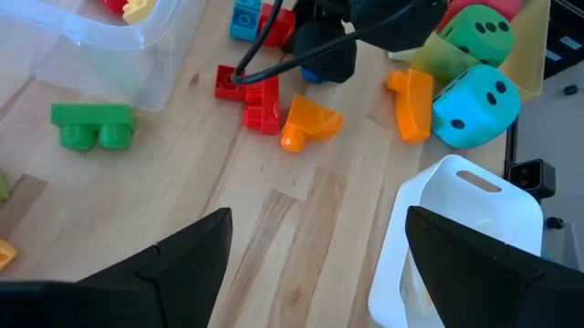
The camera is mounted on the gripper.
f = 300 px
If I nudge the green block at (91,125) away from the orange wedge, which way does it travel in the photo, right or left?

left

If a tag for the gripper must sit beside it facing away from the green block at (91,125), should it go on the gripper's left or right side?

right

